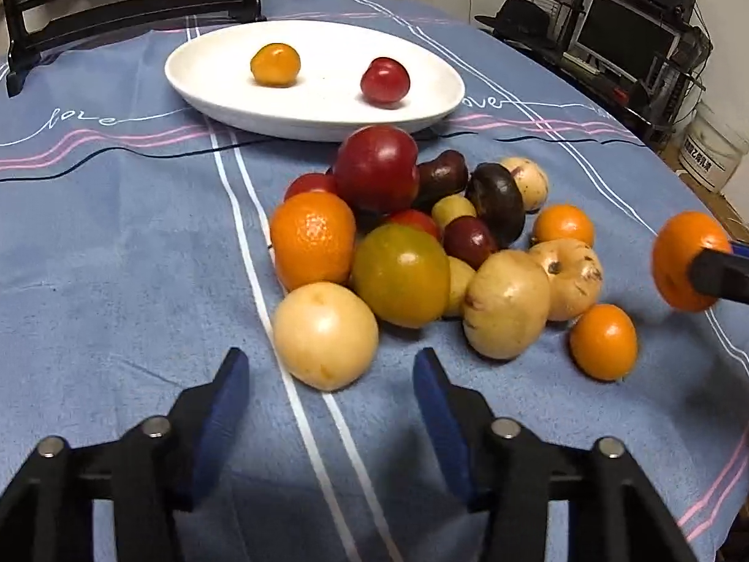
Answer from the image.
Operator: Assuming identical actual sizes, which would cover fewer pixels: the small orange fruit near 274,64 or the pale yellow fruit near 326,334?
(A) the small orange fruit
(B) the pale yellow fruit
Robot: A
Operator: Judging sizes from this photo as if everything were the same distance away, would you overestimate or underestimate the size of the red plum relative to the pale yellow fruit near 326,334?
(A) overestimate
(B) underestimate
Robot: B
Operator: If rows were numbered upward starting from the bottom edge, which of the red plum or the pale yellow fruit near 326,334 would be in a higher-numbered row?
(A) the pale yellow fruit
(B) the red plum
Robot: B
